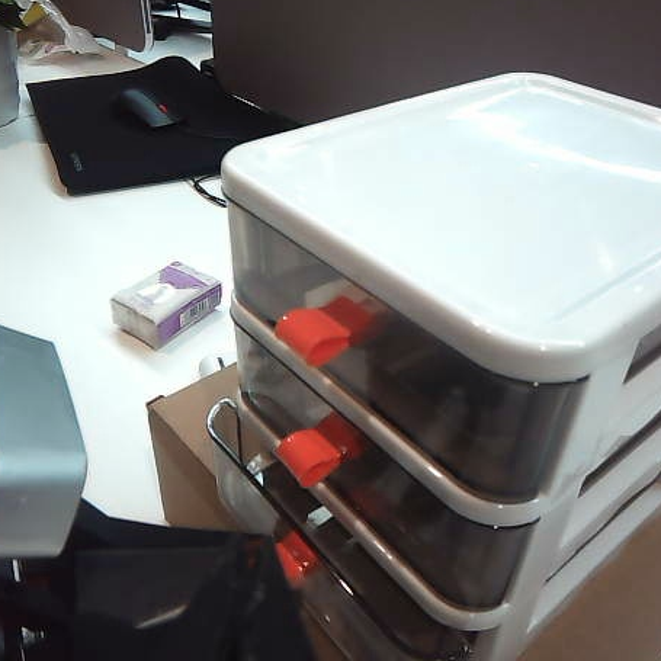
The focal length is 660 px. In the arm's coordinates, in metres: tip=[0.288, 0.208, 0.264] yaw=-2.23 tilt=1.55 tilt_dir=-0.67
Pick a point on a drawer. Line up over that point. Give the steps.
Drawer: at (459, 411)
Where the gripper would land: below the picture
Gap right in the picture ≈ 0.045 m
Gap up in the picture ≈ 0.066 m
Picture right, in the arm's axes = (cos(yaw), sin(yaw)) = (cos(-2.23), sin(-2.23)) = (-0.612, -0.790)
Picture up, in the arm's axes = (-sin(yaw), cos(yaw)) = (0.790, -0.612)
Move = gap right · picture right + gap up · picture up = 0.045 · (-0.612, -0.790) + 0.066 · (0.790, -0.612) = (0.025, -0.076) m
New position = tip + move = (0.288, 0.208) + (0.025, -0.076) = (0.313, 0.132) m
Length of the move = √(0.025² + (-0.076)²) = 0.080 m
Lined up already (within 0.02 m)? 0.080 ≥ 0.02, so no
